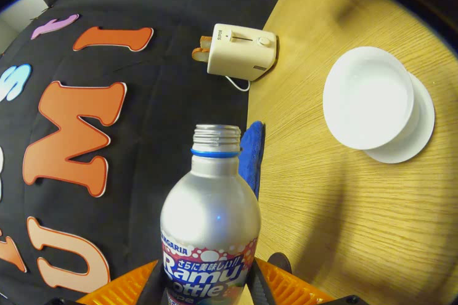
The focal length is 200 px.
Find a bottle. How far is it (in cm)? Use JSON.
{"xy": [211, 219], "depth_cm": 8.9}
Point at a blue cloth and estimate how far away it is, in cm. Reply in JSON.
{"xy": [252, 143], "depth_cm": 42.2}
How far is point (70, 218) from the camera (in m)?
0.457
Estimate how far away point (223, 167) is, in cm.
9.5
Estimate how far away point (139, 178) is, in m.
0.509
